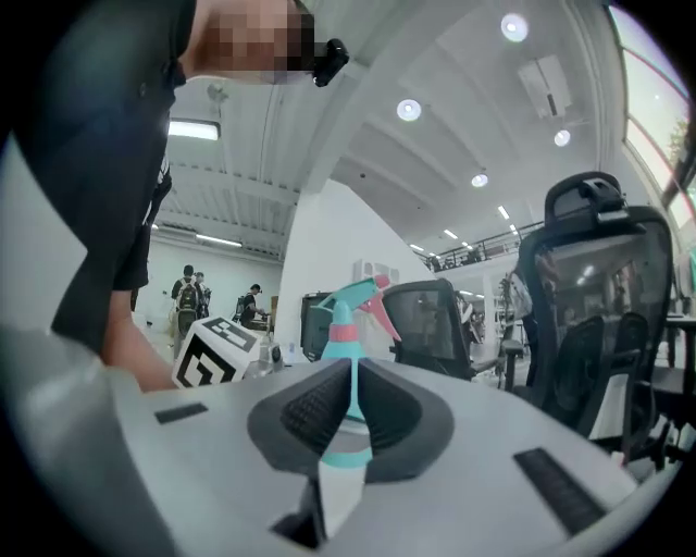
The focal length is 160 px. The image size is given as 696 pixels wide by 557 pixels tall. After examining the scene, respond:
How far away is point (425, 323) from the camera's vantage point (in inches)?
25.64

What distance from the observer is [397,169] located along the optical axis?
4025 millimetres

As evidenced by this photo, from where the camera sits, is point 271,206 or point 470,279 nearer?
point 271,206

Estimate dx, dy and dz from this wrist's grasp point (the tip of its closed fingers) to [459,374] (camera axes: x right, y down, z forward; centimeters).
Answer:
(40.4, 31.8, 40.8)

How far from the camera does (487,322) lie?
398.1 cm

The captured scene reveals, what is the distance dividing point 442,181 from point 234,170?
526.7 cm

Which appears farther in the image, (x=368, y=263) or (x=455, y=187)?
(x=455, y=187)

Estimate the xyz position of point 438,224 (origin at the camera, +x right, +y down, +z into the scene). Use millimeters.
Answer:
(3027, -1941, 5463)

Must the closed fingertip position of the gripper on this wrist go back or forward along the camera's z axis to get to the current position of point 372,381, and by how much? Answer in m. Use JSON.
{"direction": "back", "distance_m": 0.021}

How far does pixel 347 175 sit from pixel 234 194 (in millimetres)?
3296

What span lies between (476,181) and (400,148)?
253.7 centimetres

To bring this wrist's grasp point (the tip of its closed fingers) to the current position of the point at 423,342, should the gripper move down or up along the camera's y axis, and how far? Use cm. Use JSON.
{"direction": "down", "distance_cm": 23.6}

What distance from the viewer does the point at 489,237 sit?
445.6cm

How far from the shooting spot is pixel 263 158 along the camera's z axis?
64.85 inches

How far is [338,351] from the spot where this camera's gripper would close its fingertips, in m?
0.049

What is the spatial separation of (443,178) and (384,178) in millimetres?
1830

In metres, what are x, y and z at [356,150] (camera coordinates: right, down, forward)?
(0.015, -3.179, 3.507)

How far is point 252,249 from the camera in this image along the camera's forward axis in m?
3.882

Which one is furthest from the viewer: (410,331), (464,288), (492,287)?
(464,288)

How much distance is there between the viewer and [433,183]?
444.1 centimetres

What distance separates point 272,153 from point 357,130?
115.3 centimetres

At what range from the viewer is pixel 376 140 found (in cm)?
320.8

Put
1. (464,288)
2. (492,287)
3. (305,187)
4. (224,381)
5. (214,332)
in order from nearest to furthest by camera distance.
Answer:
1. (224,381)
2. (214,332)
3. (305,187)
4. (492,287)
5. (464,288)

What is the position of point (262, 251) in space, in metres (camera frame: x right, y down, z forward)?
(-2.478, -0.697, 4.021)

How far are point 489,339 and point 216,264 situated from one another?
25.226 ft

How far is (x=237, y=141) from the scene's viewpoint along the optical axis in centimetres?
134.1

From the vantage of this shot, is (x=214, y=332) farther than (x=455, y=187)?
No
